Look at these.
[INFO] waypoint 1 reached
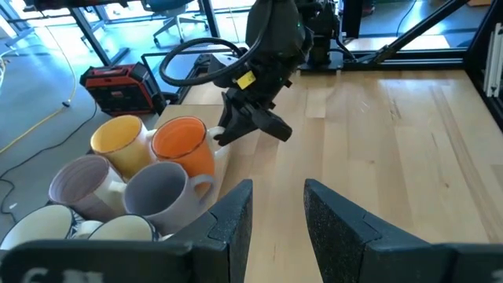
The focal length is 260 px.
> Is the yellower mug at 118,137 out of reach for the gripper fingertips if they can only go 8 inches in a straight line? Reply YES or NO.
YES
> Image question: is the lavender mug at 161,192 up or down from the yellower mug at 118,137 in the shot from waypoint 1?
down
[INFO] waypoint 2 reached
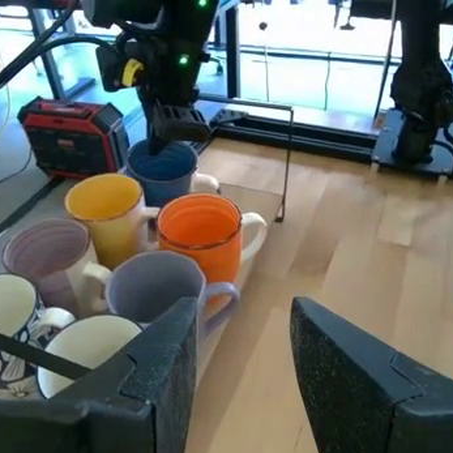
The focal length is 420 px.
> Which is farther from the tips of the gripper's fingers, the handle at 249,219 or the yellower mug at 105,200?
the yellower mug
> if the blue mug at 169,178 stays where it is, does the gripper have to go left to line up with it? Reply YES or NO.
YES
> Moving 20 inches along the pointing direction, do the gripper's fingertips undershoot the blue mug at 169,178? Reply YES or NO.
NO
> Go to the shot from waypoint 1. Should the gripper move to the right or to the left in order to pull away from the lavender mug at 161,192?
right
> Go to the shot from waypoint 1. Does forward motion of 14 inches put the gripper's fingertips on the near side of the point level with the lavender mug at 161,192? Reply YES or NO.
NO
